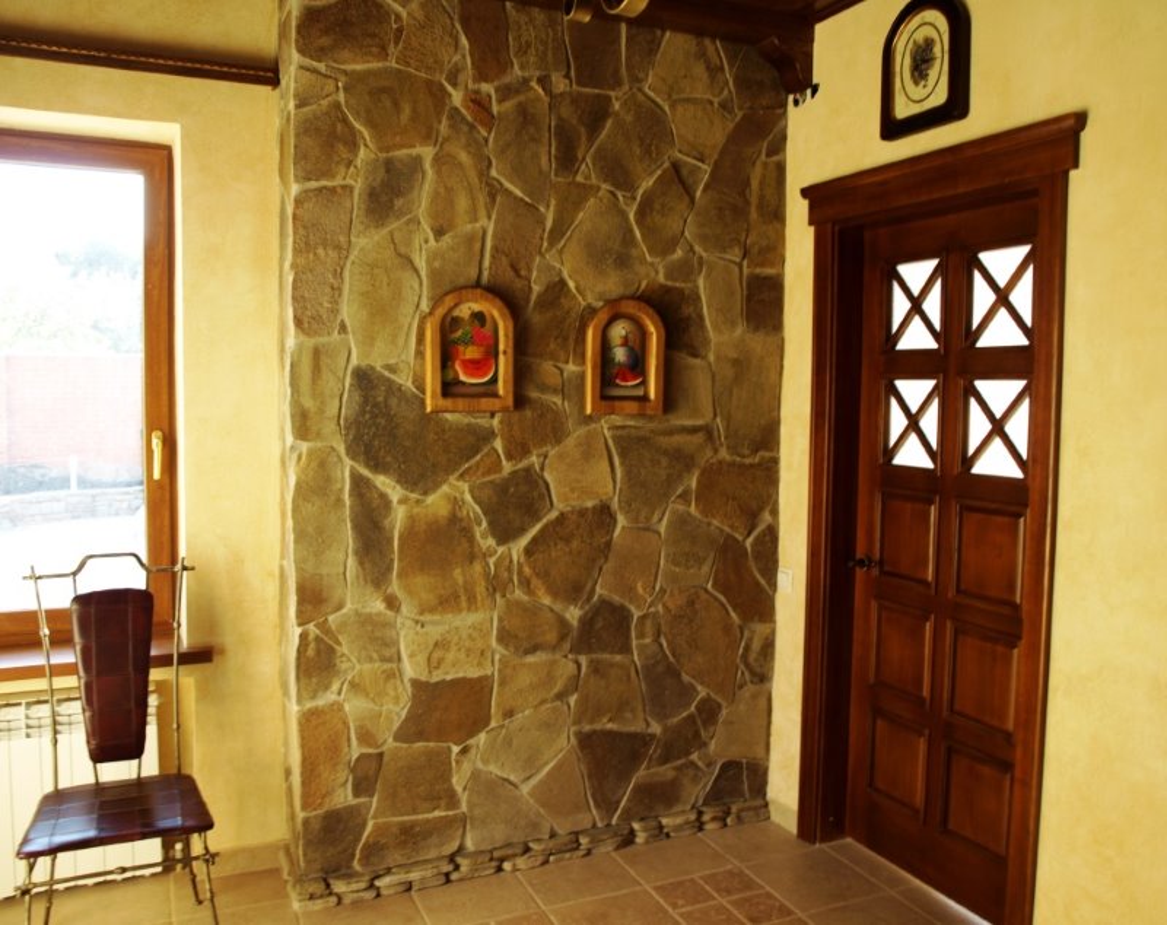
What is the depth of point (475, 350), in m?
3.277
